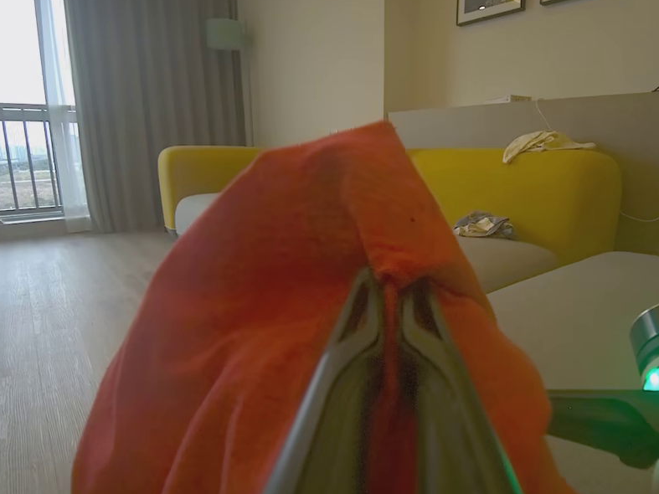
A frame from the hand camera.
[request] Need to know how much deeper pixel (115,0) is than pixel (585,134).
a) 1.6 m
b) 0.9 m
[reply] a
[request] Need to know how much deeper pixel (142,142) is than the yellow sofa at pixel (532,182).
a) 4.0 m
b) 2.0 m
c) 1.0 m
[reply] b
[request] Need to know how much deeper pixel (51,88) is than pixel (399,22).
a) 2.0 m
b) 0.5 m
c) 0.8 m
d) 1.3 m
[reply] c
